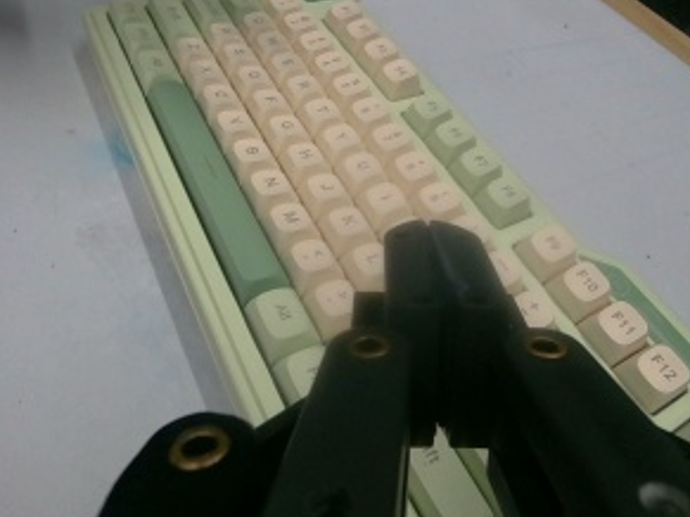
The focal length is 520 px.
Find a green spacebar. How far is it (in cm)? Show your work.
Position in the image: (240, 245)
Endpoints: (192, 198), (233, 178)
Span in the image = √((233 - 192)² + (198 - 178)²) = 46 px
True span ≈ 1.7 cm
Distance from the camera = focal length · true span / span in the image = 520 · 1.7 / 46 = 19.2 cm
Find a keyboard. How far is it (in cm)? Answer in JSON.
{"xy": [304, 145], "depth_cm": 21.3}
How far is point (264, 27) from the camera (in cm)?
26.1
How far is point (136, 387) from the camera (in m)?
0.17
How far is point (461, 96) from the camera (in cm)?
31.4
